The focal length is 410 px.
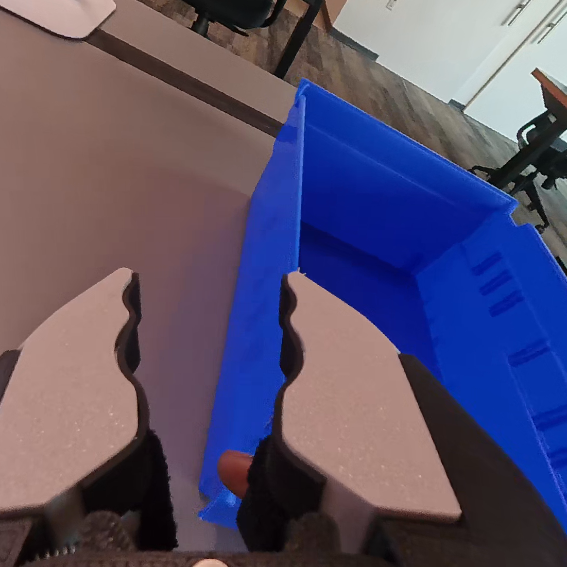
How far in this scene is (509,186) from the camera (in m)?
3.556

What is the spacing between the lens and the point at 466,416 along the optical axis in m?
0.085

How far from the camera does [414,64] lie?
453.5cm

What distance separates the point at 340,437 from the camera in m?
0.076

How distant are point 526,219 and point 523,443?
3.561 meters

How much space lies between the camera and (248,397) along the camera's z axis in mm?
169

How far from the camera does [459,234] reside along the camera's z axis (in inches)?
16.22

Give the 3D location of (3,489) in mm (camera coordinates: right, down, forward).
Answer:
(-44, 32, 56)

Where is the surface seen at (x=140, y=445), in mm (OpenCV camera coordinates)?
(-25, 28, 67)

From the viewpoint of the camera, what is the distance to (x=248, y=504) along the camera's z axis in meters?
0.149

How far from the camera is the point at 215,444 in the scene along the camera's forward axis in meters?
0.192

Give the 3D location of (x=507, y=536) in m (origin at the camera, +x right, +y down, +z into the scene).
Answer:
(0.031, 0.037, 0.065)

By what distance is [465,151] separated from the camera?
12.749ft
